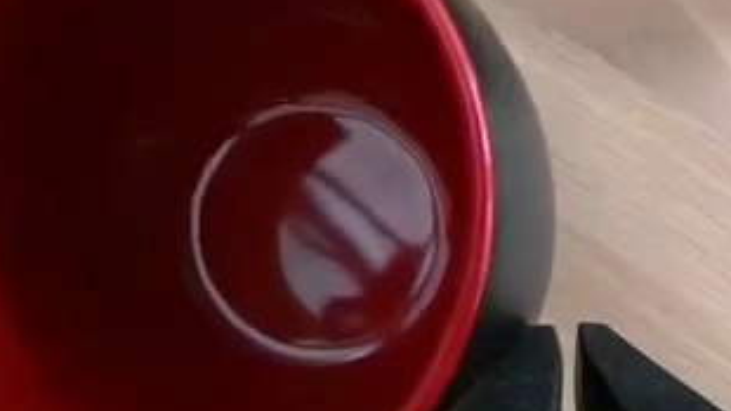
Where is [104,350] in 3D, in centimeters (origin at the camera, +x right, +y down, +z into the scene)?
(-4.2, 2.4, 13.3)

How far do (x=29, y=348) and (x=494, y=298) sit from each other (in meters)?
0.075

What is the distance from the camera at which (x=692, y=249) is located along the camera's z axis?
185mm

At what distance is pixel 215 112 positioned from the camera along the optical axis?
15.1 cm

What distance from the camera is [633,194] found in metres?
0.188

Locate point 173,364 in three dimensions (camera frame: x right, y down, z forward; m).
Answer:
(-0.033, 0.028, 0.139)

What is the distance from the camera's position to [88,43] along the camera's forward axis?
0.419ft

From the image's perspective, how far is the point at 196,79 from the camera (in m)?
0.144

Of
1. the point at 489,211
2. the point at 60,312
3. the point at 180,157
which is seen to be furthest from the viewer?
the point at 180,157

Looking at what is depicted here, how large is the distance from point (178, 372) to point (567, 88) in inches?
4.50

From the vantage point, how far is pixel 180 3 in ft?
0.415

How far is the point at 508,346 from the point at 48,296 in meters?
0.076

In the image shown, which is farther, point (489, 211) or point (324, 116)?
point (324, 116)

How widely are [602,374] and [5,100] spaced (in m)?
0.096

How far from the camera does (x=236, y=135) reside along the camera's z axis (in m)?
0.155

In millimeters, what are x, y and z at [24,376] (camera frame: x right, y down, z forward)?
(-48, 25, 118)

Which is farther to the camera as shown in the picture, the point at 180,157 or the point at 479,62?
the point at 180,157

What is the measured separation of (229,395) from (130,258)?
1.20 inches

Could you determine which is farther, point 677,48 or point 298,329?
point 677,48

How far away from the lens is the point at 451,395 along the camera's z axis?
0.082m

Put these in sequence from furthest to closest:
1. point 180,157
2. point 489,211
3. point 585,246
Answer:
point 585,246
point 180,157
point 489,211

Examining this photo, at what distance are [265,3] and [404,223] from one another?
0.162ft

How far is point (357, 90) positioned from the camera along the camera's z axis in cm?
14.7
